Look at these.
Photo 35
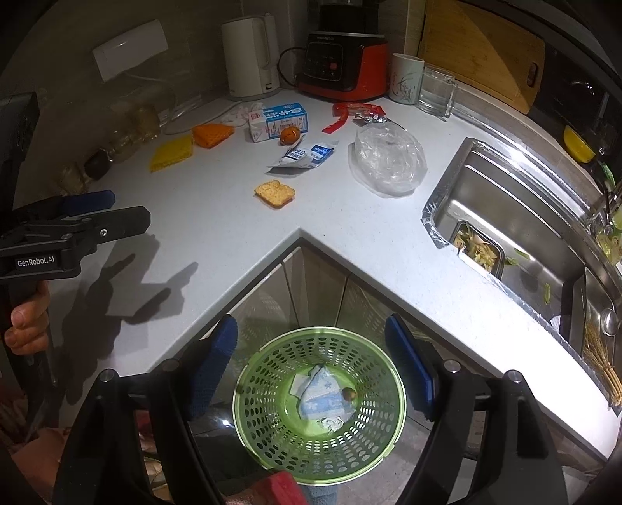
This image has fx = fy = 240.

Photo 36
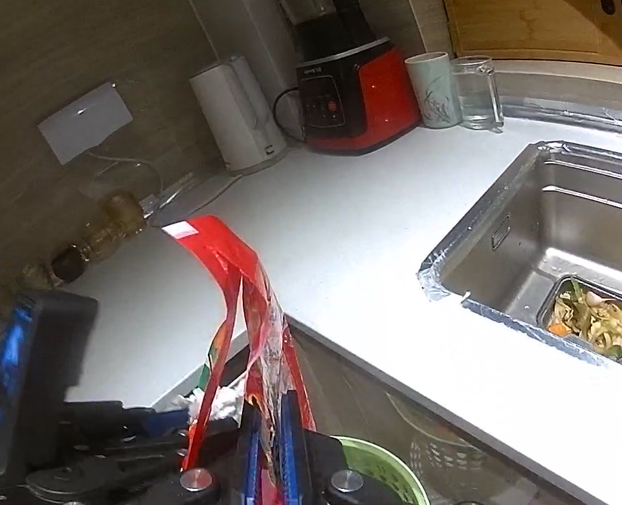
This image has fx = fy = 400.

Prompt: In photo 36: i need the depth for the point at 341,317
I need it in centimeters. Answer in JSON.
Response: {"value_cm": 38.5}

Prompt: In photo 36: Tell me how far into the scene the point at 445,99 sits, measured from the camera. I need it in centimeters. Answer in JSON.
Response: {"value_cm": 67.6}

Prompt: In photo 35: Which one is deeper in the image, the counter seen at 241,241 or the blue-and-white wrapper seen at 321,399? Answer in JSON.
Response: {"value": "blue-and-white wrapper"}

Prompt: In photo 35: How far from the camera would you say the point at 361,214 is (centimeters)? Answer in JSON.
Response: {"value_cm": 29.3}

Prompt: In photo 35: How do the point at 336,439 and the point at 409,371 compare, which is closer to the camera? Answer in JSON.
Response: {"value": "point at 409,371"}

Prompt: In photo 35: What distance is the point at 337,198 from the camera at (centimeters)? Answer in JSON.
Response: {"value_cm": 30.9}

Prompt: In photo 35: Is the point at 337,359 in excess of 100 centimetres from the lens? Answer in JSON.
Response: {"value": false}

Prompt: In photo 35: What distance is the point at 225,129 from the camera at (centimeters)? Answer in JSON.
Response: {"value_cm": 41.1}

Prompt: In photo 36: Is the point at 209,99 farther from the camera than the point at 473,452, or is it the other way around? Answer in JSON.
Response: {"value": "point at 209,99"}

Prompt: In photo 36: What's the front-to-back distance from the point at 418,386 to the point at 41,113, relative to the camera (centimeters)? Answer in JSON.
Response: {"value_cm": 38.6}

